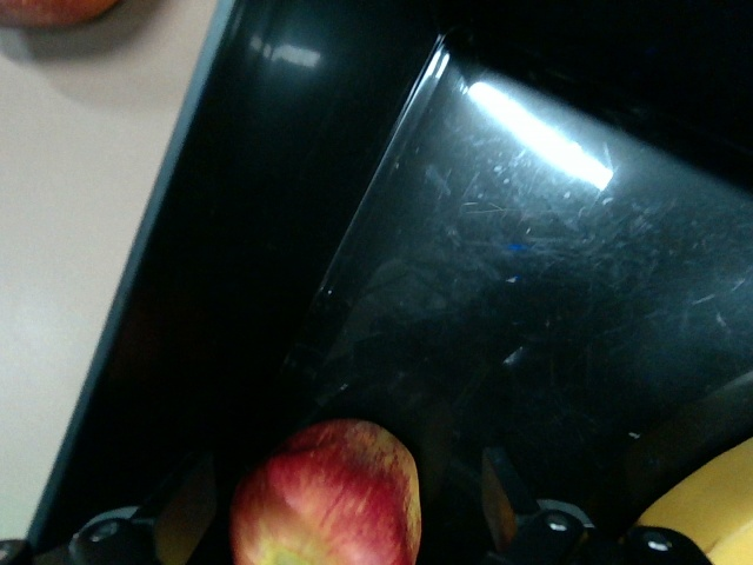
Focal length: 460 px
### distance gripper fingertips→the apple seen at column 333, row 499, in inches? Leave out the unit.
0.7

